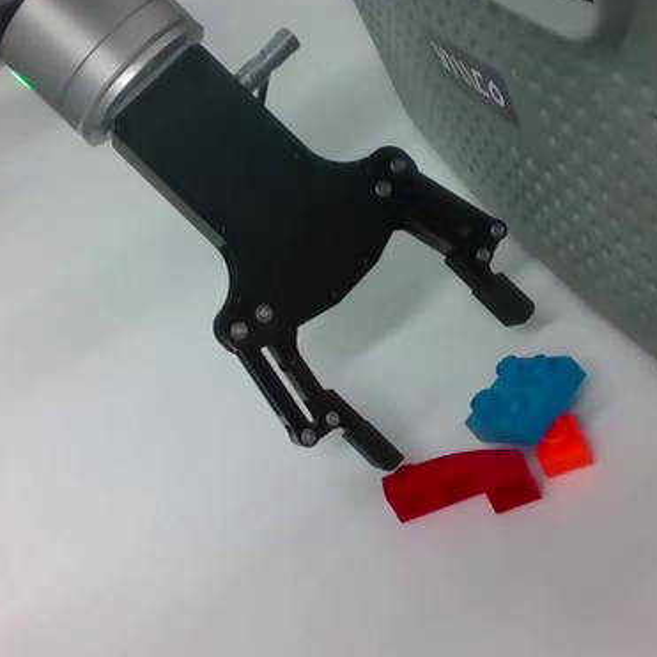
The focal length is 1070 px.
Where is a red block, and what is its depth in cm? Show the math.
Location: (420, 489)
Edges: (385, 491), (532, 477)
Size in pixels = sqrt((532 - 385)**2 + (491 - 477)**2) = 148 px
Physical size ~ 4.7 cm
Depth = focal length * physical size / size in pixels = 1070 * 4.7 / 148 = 34.0 cm
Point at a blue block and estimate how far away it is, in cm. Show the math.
Location: (535, 390)
Edges: (485, 441), (559, 358)
Size in pixels = sqrt((559 - 485)**2 + (441 - 358)**2) = 111 px
Physical size ~ 3.7 cm
Depth = focal length * physical size / size in pixels = 1070 * 3.7 / 111 = 35.7 cm
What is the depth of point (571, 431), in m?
0.34
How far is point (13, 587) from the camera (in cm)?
41.3
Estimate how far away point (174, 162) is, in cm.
32.2
